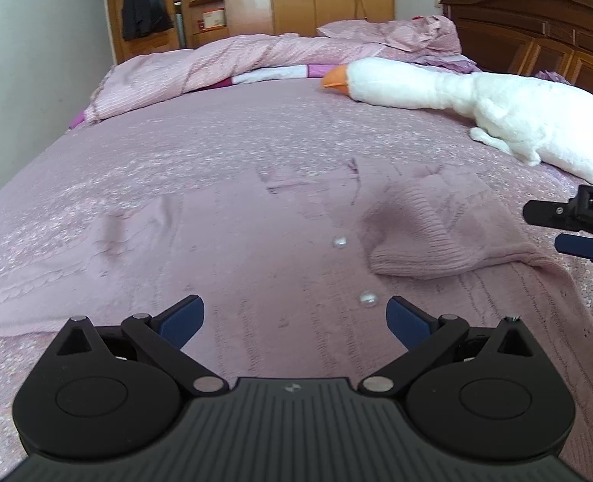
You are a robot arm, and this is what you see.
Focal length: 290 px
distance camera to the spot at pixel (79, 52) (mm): 1622
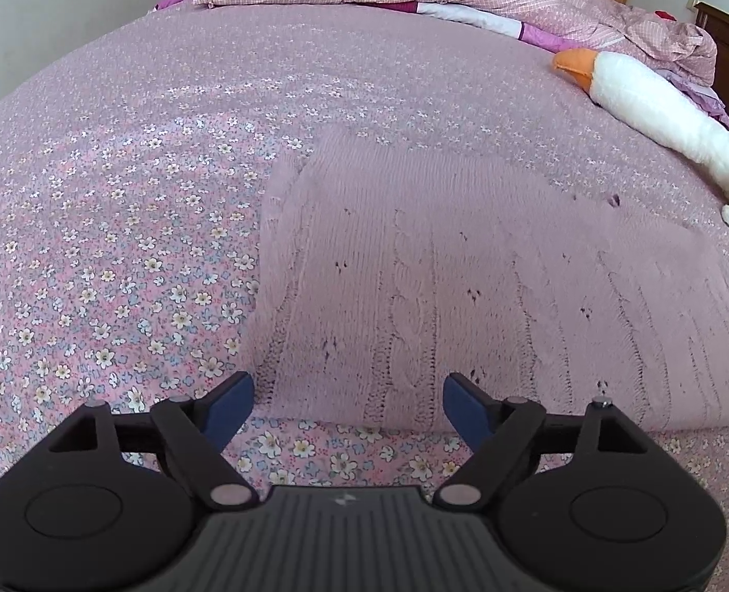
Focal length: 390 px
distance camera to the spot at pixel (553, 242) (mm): 264
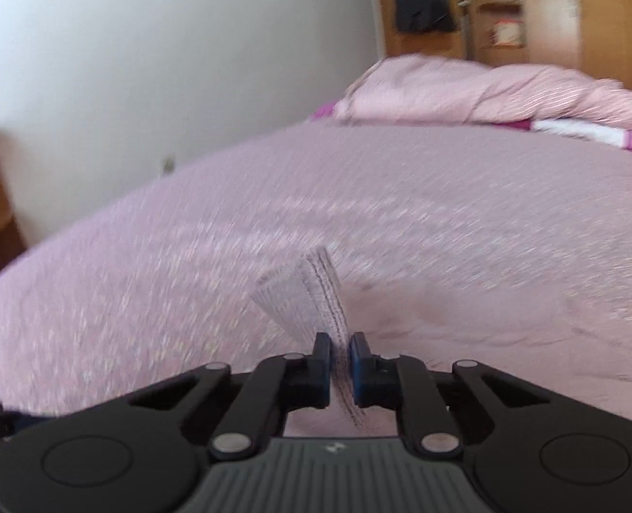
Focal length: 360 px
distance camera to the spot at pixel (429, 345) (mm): 237
